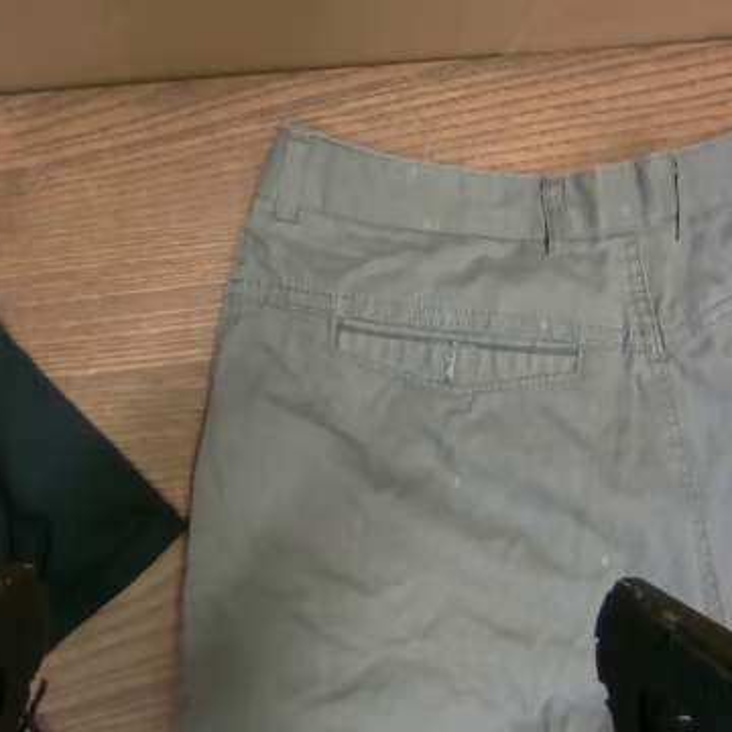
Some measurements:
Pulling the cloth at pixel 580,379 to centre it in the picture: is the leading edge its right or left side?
left
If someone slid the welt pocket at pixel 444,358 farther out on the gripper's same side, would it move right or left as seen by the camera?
right
